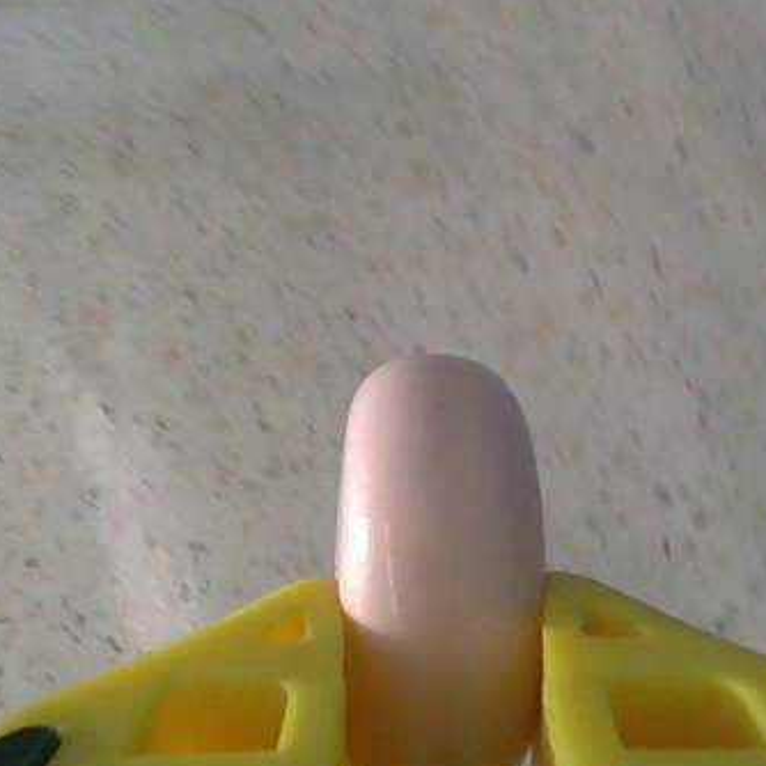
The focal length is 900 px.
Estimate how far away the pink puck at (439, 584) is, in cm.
8.3
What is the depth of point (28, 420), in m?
0.256
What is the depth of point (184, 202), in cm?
26.9
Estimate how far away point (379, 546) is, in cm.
8.2
